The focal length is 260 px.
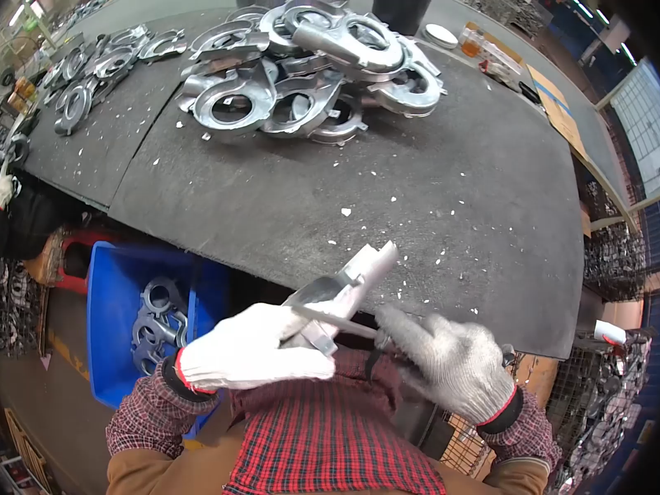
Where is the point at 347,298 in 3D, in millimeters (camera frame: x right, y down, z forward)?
(16, 47, 233)

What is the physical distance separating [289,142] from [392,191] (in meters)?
0.211

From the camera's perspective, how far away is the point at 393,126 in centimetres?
48.2

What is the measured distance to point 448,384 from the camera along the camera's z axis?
0.651 ft

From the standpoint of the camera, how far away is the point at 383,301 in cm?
40.4

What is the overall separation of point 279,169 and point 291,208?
80 millimetres

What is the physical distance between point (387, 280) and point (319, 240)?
0.426 feet

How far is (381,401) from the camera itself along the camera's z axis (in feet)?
1.489

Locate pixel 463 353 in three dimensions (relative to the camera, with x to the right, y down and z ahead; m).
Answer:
(0.129, 0.099, 0.203)

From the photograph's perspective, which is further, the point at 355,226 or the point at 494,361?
the point at 355,226

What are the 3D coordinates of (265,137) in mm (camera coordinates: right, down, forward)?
(-120, -212, 444)

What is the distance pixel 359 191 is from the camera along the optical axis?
0.438m

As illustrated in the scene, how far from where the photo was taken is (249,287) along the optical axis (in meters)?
0.704

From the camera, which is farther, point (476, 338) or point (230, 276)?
point (230, 276)

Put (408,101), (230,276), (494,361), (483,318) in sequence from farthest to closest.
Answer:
(230,276) > (483,318) > (408,101) > (494,361)

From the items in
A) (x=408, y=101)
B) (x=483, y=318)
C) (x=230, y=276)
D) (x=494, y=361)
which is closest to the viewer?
(x=494, y=361)

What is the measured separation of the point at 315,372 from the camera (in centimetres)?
20.4

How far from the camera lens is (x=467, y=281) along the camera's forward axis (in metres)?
0.428

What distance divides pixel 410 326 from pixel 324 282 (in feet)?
0.527

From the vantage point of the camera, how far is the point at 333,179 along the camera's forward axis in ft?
1.440

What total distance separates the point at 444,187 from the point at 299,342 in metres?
0.407

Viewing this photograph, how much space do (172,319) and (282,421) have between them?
2.337ft

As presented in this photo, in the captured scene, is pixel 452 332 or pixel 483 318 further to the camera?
pixel 483 318
